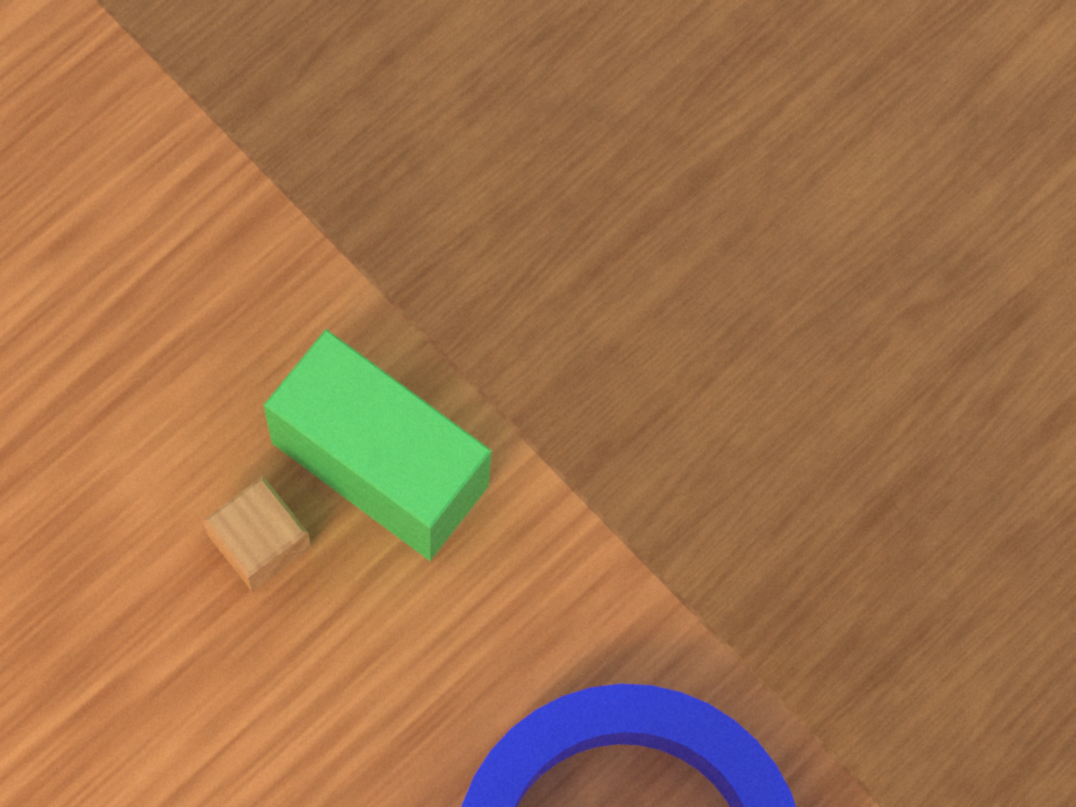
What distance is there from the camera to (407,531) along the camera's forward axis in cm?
80.7

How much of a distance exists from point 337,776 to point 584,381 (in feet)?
2.341

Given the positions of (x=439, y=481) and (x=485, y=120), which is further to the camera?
(x=485, y=120)

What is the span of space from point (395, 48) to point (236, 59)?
0.312 ft

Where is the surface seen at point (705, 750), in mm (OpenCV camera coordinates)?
(51, 105, 787)

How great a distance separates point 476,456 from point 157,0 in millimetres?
838

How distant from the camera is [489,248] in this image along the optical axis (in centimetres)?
152.1

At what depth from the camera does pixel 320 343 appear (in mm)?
795

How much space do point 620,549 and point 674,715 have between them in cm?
6.4

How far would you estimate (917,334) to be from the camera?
1.516 meters

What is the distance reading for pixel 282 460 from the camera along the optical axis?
83.1 cm

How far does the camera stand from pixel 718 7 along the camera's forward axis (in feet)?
5.150

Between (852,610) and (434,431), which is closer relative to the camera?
(434,431)

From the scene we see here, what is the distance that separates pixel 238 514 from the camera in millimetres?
802

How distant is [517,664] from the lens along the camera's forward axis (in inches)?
32.13

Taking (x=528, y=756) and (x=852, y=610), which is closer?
(x=528, y=756)

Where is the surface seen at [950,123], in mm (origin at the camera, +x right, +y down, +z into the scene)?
(247, -168, 1555)
